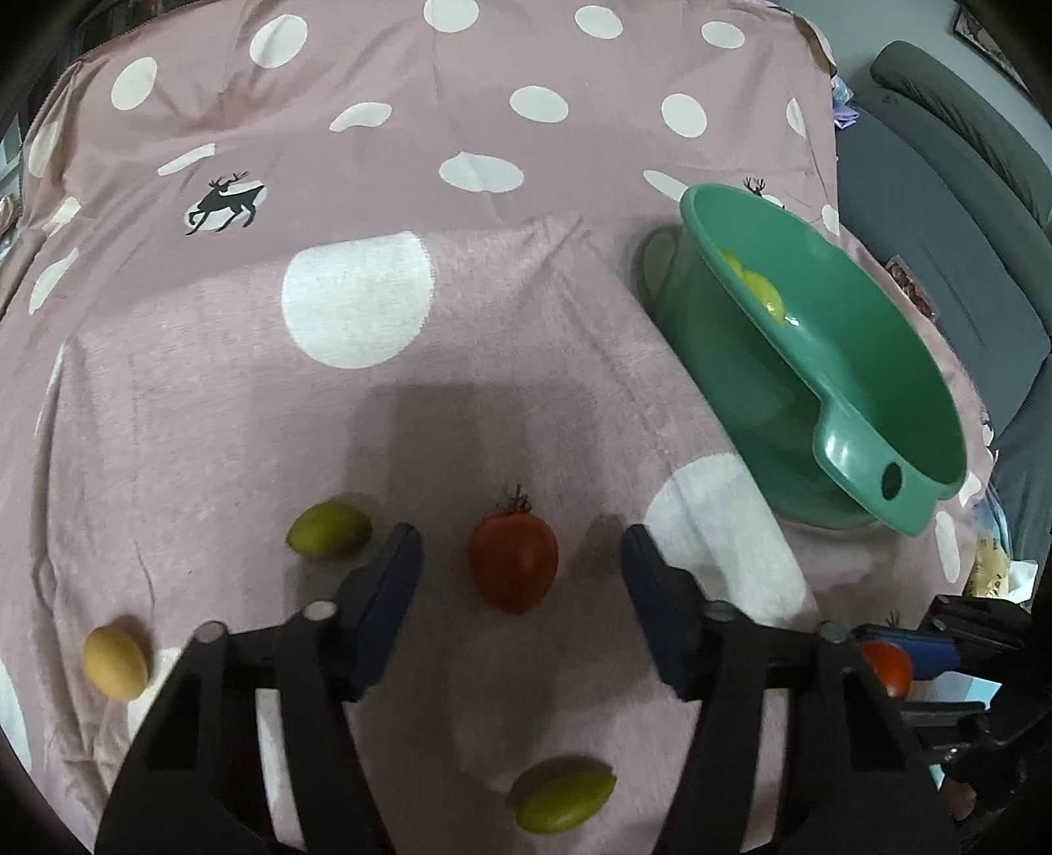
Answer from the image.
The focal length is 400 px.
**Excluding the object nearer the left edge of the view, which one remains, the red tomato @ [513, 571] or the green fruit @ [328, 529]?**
the red tomato

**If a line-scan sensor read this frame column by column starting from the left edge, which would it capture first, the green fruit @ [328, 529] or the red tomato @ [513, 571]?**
the green fruit

